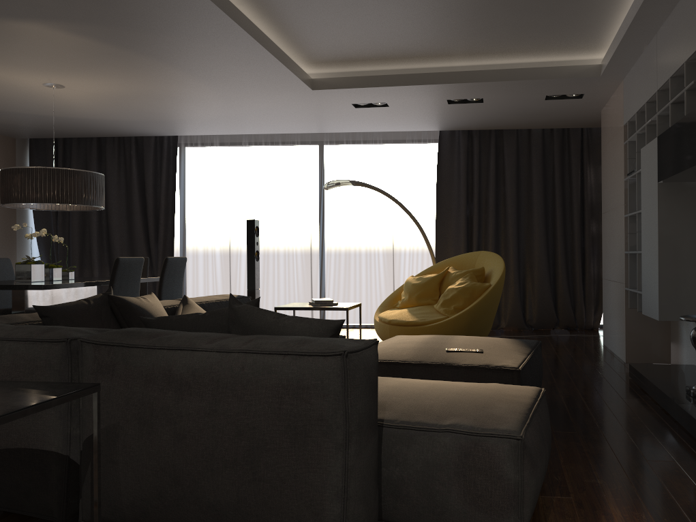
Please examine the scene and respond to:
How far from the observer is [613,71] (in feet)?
15.8

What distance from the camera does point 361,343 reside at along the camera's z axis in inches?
77.2

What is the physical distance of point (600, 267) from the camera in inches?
283

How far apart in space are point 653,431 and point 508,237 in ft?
14.4

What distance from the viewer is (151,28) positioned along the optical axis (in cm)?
418

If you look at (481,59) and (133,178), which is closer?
(481,59)

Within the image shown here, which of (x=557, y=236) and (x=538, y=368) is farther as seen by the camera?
(x=557, y=236)

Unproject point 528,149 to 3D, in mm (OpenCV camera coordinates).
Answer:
(2260, -1398, 7309)

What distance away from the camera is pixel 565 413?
139 inches

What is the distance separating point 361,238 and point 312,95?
2.56 metres

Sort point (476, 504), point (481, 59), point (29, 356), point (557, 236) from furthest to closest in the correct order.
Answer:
point (557, 236), point (481, 59), point (29, 356), point (476, 504)

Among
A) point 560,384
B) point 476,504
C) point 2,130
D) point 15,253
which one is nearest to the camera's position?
point 476,504

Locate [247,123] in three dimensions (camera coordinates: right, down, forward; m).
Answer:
(-1.15, -1.59, 7.09)

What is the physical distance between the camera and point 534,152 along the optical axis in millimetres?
7205

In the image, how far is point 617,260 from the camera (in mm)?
5348

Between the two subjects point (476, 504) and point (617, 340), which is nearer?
point (476, 504)

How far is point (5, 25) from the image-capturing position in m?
4.22

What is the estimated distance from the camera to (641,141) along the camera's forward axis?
180 inches

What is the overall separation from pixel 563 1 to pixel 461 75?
141 centimetres

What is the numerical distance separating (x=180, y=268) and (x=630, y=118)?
14.0ft

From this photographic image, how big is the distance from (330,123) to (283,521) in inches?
222

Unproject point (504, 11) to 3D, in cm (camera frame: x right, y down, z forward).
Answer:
(111, -177, 415)

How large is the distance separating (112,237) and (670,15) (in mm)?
7020
